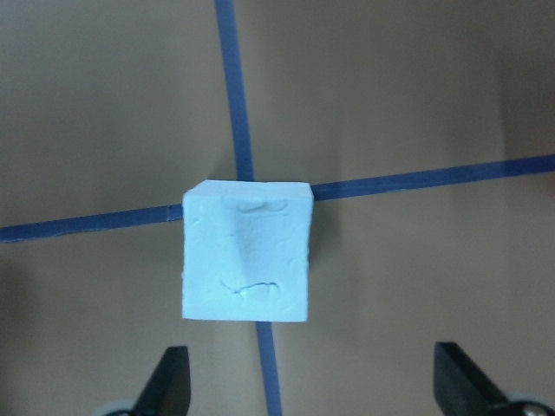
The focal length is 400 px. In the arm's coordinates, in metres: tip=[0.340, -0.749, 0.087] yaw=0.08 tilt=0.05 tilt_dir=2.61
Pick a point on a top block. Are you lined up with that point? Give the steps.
Top block: at (247, 229)
Spot straight below the gripper: (307, 324)
Gap right in the picture ≈ -0.026 m
Gap up in the picture ≈ 0.046 m
Picture right, in the arm's axes = (cos(yaw), sin(yaw)) = (cos(0.08), sin(0.08)) = (0.997, 0.080)
Picture up, in the arm's axes = (-sin(yaw), cos(yaw)) = (-0.080, 0.997)
Move = gap right · picture right + gap up · picture up = -0.026 · (0.997, 0.080) + 0.046 · (-0.080, 0.997) = (-0.030, 0.044) m
Goal = tip + move = (0.340, -0.749) + (-0.030, 0.044) = (0.310, -0.705) m
Distance to move = √((-0.030)² + 0.044²) = 0.053 m
Lined up (within 0.02 m)? 0.053 ≥ 0.02, so no
